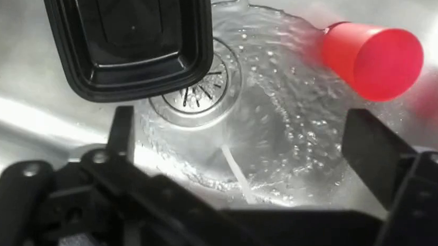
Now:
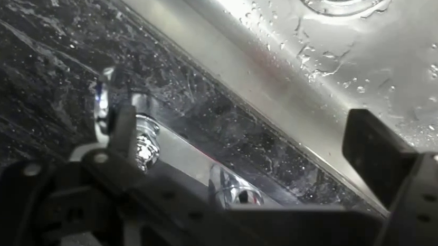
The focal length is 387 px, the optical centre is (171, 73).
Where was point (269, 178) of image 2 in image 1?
out of view
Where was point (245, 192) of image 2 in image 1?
out of view
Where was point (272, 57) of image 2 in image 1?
[169, 174]
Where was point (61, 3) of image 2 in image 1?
out of view
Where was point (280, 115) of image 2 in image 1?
hidden
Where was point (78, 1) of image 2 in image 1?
out of view
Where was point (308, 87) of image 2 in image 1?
[213, 187]
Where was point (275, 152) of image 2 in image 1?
out of view
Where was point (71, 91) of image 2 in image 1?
out of view
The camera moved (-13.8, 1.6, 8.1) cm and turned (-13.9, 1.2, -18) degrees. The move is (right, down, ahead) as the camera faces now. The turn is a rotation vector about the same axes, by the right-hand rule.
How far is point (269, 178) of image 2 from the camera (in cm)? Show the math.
Match in image 1: out of view, so can't triangulate
Depth by eye: about 31.3 cm
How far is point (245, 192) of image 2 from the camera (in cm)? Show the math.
Match in image 1: out of view, so can't triangulate
Depth by eye: about 29.8 cm
